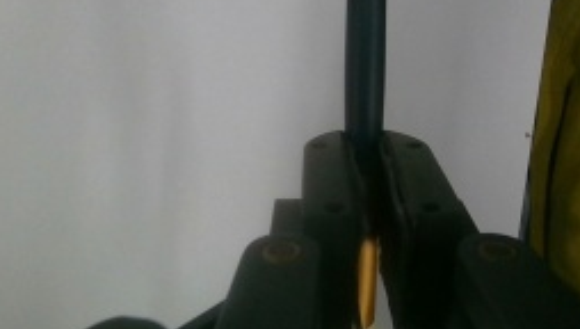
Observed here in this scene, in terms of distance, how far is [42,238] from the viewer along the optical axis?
176mm

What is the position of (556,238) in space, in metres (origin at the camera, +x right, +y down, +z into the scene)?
(0.151, 0.042, 0.275)

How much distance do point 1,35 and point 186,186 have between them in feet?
0.267

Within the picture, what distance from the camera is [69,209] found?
0.177 m

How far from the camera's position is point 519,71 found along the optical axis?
7.75 inches

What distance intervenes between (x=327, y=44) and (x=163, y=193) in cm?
8.2

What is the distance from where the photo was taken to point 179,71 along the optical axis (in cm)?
18.1

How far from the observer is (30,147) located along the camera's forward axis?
0.574ft

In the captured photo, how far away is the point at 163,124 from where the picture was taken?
18.0 centimetres

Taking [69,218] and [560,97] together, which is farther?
[560,97]

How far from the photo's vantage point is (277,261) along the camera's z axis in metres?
0.068

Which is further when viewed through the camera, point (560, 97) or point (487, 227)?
point (560, 97)

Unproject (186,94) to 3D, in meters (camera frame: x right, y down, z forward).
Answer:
(-0.037, -0.025, 0.181)

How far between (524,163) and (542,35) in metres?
0.054

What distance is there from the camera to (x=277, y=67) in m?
0.185
